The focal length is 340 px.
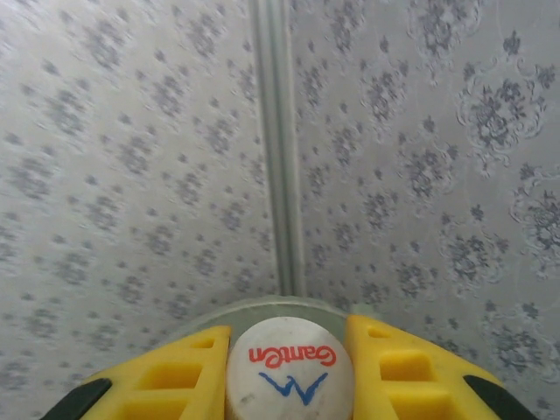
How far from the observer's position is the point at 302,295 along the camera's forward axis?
641mm

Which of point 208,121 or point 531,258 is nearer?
point 531,258

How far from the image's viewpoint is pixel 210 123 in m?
0.47

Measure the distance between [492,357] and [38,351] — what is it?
0.56 meters

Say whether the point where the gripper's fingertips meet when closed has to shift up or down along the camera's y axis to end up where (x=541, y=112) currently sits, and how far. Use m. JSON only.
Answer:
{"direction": "up", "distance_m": 0.101}

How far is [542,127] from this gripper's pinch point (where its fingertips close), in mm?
238

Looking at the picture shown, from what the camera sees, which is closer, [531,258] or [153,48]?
[531,258]

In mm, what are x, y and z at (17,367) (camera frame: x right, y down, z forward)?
(-358, 212, 459)

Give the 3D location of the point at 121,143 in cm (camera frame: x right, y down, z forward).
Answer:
(-19.9, -8.4, 42.3)

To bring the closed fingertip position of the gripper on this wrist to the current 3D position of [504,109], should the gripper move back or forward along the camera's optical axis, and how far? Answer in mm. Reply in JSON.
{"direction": "forward", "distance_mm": 151}

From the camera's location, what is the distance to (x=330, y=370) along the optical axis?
0.07m

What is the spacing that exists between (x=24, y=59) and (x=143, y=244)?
0.26 metres

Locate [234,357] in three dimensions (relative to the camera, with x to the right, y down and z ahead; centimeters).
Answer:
(-1.0, 3.3, 7.5)

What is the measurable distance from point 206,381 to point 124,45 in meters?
0.42

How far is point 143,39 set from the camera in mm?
394

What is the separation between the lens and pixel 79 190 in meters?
0.42

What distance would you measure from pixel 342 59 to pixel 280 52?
11.4 cm

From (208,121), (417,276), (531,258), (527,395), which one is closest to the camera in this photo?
(531,258)

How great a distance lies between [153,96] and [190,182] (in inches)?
4.89

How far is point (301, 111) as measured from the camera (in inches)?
18.33

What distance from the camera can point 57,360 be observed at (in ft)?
1.59

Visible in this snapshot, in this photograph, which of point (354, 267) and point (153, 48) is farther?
point (354, 267)

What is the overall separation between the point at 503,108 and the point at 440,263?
0.514 feet

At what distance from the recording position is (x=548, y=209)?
0.782 feet

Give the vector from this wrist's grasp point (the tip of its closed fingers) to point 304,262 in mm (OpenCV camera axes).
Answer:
(40, 55, 506)

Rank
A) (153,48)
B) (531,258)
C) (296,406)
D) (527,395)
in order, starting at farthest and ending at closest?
(153,48) > (527,395) > (531,258) > (296,406)

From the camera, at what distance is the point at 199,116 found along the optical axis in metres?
0.46
